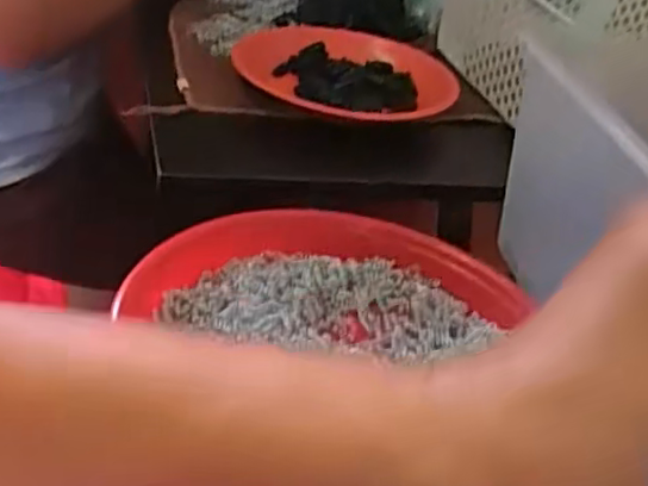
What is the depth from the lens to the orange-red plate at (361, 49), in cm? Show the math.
Edges: (230, 55), (460, 93)
Actual size across the line of sight ~ 20.9 cm
Size in pixels = sqrt((460 - 230)**2 + (93 - 55)**2) = 233 px
Focal length ~ 800 px
Distance from the camera = focal length * actual size / size in pixels = 800 * 20.9 / 233 = 71.8 cm
